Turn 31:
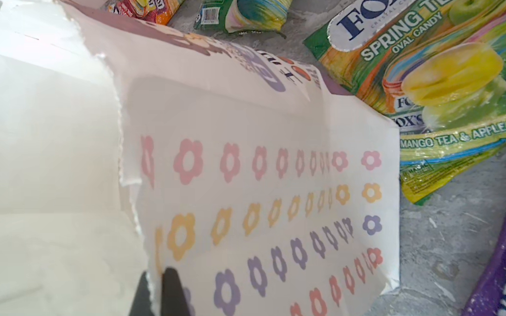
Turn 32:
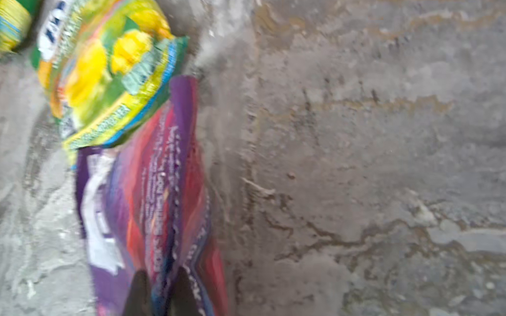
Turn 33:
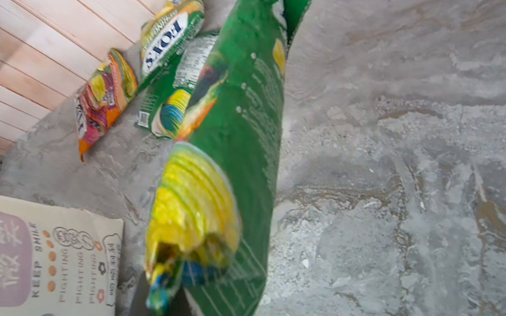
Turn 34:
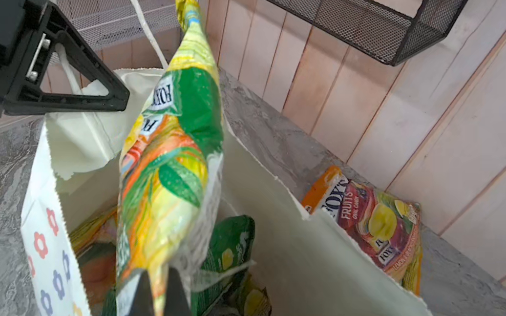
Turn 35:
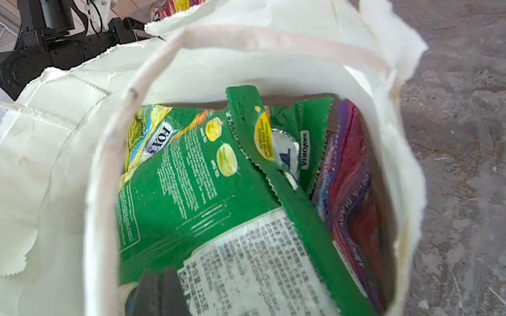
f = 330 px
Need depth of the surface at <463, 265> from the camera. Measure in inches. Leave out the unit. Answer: 12.2
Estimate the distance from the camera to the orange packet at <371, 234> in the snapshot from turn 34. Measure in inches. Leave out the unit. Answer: 19.7
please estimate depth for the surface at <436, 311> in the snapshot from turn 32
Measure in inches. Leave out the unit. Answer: 5.8
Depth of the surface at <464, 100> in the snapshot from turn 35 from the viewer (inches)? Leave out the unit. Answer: 13.5
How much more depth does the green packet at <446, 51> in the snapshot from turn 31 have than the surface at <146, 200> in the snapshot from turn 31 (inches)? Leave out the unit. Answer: 7.1
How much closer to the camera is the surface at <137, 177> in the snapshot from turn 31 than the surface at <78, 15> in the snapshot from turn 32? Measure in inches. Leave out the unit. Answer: 4.8
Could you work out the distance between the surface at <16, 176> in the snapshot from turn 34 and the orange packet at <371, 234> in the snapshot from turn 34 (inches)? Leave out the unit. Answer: 20.1
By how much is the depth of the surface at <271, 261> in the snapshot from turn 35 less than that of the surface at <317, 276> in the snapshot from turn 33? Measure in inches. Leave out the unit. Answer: 5.0
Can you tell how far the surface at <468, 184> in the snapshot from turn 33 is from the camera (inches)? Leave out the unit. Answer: 10.6
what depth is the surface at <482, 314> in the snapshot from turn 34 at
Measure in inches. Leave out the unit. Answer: 20.0
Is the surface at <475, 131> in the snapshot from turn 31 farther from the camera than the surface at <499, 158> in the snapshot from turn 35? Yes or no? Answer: No.
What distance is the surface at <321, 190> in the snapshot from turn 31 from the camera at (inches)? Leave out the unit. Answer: 7.4
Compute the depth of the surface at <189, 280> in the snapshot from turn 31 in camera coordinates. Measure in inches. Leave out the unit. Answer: 3.8
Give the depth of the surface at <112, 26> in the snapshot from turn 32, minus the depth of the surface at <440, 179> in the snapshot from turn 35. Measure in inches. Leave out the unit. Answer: -5.9
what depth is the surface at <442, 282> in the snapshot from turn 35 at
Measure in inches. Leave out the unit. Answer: 12.2
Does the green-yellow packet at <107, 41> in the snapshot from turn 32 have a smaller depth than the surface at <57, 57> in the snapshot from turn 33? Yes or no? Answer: Yes.
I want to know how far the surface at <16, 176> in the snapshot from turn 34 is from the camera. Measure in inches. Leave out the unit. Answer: 17.4
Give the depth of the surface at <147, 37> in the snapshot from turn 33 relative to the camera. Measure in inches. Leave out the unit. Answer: 16.8
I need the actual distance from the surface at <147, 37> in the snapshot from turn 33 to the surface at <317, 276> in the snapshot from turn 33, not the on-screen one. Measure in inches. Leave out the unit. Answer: 13.2
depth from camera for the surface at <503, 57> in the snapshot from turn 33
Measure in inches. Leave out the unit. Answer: 10.9
